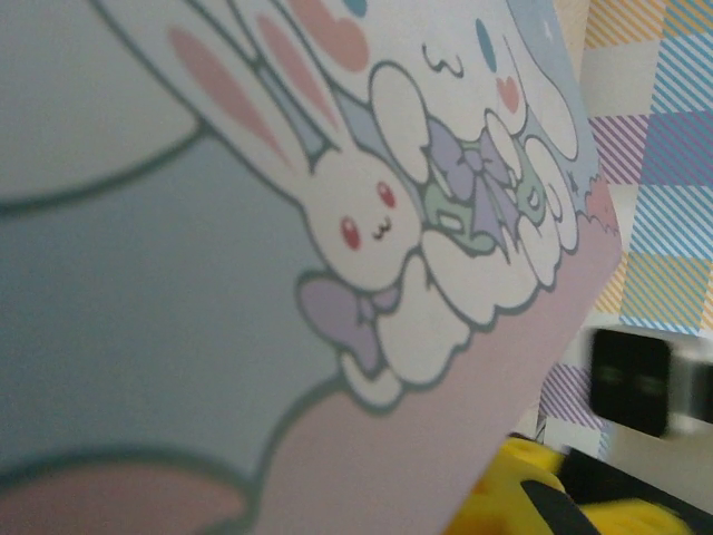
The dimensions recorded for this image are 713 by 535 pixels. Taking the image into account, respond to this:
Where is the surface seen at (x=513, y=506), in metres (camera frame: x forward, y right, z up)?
(0.057, 0.021, -0.031)

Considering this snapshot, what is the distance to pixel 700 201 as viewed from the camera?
53.3 centimetres

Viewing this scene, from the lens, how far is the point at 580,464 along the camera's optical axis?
0.191 metres

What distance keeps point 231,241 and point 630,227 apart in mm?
662

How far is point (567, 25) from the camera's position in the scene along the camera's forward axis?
1.531ft

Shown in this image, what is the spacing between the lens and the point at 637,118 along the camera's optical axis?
0.560 metres

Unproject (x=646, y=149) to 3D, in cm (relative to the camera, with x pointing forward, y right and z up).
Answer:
(55.9, 38.3, 15.4)

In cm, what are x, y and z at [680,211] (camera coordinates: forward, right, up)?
(54.7, 41.7, 7.3)

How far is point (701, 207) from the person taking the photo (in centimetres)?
53.3

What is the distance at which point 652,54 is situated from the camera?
21.41 inches

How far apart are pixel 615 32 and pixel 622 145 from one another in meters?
0.145

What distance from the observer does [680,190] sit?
54.4 cm

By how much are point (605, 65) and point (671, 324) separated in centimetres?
35.3

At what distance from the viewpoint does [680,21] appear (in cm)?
52.4

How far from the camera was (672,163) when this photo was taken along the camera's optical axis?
1.789 feet
